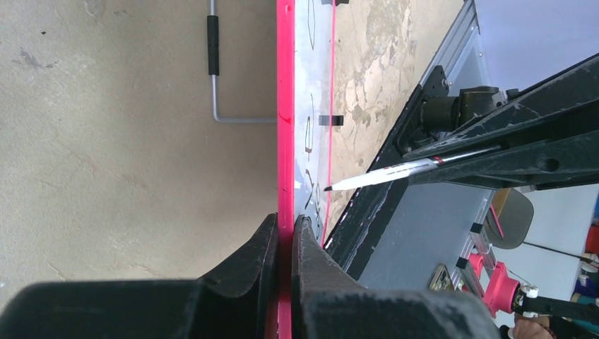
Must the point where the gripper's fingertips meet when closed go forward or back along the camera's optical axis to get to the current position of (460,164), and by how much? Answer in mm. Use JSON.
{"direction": "forward", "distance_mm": 48}

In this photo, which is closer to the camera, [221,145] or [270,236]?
[270,236]

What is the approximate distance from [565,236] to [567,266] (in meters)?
0.218

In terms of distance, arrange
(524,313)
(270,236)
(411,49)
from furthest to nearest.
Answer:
(524,313), (411,49), (270,236)

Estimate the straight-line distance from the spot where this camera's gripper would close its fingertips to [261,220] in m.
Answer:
0.218

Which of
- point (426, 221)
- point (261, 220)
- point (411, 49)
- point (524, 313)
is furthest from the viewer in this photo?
point (524, 313)

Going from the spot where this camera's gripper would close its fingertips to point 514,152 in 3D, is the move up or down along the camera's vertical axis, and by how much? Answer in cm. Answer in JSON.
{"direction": "up", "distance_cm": 3.6}

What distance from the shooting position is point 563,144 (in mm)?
165

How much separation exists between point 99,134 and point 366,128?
35.3 cm

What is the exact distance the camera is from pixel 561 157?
0.548 feet

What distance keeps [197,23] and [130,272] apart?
9.16 inches

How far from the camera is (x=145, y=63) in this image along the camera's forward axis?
25.1cm

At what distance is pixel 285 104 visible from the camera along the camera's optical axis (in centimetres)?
11.3

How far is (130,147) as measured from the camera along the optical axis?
0.832ft

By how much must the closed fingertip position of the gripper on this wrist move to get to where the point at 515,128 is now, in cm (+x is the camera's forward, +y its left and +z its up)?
(3.3, -13.5, 5.1)

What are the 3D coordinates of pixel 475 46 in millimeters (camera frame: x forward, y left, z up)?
(690, -393, 287)

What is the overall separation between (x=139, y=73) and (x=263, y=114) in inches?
5.07

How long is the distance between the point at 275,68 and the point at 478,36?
59.4 cm

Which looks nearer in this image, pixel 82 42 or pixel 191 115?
pixel 82 42

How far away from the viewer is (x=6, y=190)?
20.7 centimetres

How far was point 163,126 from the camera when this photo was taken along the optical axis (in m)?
0.268

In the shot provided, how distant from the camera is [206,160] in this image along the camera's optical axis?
30.1cm

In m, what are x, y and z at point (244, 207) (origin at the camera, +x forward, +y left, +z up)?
(0.340, 0.067, -0.039)

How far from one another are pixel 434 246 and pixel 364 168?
1.147 feet

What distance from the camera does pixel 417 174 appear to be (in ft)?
0.694

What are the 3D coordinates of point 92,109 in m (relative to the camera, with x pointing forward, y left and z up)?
(0.232, 0.164, 0.048)

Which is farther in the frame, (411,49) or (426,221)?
(426,221)
